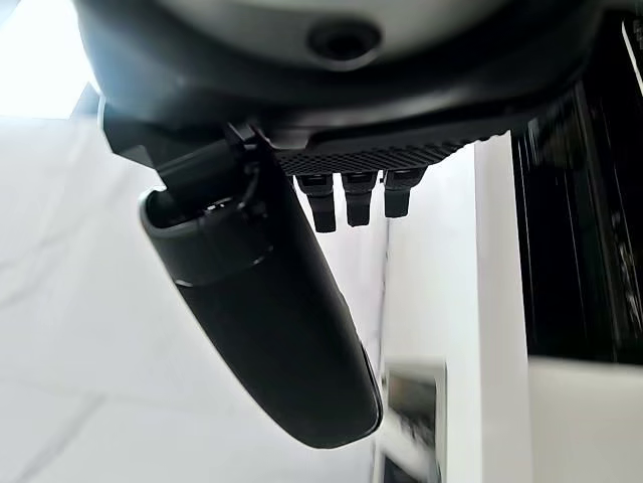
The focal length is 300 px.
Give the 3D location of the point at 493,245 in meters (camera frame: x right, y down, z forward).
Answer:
(0.160, -0.007, 0.281)

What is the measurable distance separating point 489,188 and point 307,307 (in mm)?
296

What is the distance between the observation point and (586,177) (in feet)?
1.130

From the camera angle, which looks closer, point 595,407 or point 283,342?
point 283,342

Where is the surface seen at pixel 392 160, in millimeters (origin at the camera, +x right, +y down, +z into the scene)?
(18, -23, 76)

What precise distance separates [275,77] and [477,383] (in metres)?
0.276

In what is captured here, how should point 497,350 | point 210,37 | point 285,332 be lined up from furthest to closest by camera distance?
point 497,350
point 285,332
point 210,37

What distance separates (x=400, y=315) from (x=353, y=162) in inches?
19.23

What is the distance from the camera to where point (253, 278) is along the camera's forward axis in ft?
0.202

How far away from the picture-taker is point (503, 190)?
299mm

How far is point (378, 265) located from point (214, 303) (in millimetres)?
740

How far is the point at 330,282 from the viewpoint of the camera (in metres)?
0.076

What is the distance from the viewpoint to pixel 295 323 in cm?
6.7

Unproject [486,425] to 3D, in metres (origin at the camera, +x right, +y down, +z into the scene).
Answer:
(0.129, 0.135, 0.236)

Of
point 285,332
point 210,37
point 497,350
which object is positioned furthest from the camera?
point 497,350

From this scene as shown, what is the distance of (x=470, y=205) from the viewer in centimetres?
29.6

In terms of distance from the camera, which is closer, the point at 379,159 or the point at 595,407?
the point at 379,159

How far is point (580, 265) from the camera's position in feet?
1.025

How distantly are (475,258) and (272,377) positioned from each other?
10.21 inches

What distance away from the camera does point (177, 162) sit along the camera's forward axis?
53 mm

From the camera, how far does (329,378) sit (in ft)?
0.243

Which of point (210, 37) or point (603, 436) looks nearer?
point (210, 37)
